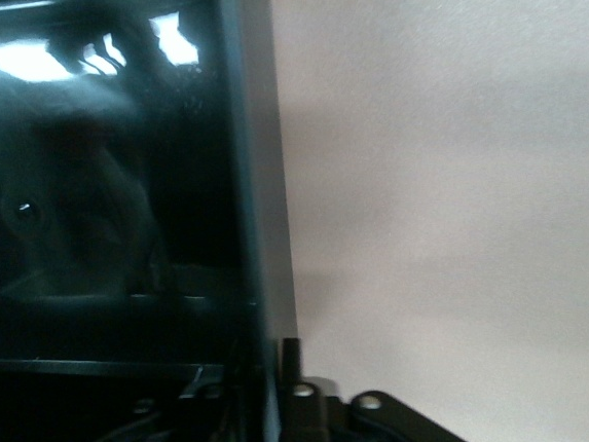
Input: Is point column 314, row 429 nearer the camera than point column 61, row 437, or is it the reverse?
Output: Point column 314, row 429
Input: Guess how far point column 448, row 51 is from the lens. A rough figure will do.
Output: 18 centimetres
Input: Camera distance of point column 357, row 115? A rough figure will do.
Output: 19 centimetres
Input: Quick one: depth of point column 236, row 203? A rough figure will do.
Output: 19 centimetres
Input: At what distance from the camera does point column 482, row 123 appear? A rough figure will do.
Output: 19 centimetres
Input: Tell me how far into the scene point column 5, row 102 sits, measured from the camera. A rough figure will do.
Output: 19 centimetres
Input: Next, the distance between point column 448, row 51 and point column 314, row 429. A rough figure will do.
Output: 16 centimetres
